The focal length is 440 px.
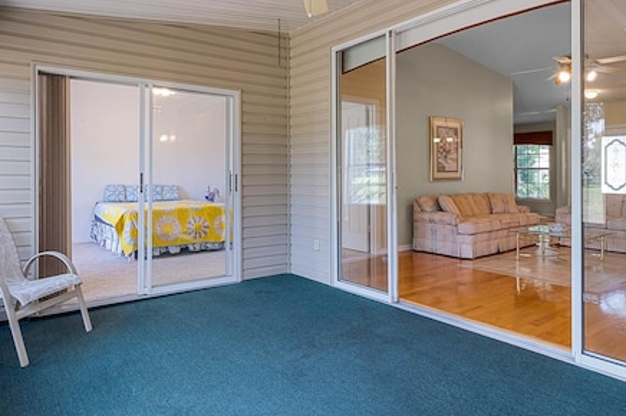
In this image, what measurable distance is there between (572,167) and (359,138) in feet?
7.57

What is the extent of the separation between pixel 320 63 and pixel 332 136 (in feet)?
2.88

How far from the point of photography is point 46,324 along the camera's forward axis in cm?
378

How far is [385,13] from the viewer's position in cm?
407

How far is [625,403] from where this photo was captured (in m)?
2.40

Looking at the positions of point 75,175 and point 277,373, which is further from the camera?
point 75,175

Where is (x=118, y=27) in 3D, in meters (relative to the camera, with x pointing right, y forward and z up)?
(-1.92, 4.25, 1.78)

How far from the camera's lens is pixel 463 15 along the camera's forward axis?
3475 mm

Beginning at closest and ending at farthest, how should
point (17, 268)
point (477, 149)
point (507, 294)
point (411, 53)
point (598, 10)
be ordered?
point (598, 10), point (17, 268), point (507, 294), point (411, 53), point (477, 149)

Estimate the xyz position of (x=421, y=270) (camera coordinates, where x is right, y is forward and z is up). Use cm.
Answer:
(137, 563, -77)

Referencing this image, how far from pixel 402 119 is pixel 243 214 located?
10.9 feet

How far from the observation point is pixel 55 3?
3.76 m

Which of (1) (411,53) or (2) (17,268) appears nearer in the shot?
(2) (17,268)

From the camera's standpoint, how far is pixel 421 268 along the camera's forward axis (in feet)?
18.8

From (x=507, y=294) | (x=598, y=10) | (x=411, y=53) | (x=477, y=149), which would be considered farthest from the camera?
(x=477, y=149)

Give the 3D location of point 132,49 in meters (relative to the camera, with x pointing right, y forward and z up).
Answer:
(-1.81, 4.34, 1.60)

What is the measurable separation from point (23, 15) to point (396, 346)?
418 cm

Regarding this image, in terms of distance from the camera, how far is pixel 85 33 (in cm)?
410

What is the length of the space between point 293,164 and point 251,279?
145cm

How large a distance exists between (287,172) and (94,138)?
4.17 m

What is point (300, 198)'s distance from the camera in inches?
209

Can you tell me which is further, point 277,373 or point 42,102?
point 42,102

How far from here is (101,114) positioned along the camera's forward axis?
7.59 metres
